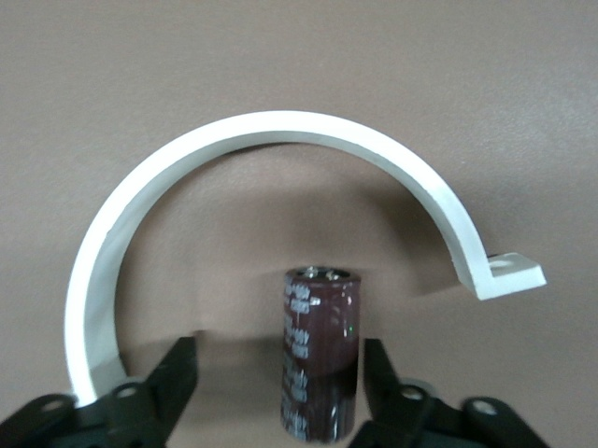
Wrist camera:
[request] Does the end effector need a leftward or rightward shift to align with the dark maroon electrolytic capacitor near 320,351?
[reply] Right, no doubt.
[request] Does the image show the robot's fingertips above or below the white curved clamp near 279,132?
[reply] The robot's fingertips appear below the white curved clamp near 279,132 in the image.
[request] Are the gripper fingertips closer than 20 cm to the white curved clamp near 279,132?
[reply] Yes.
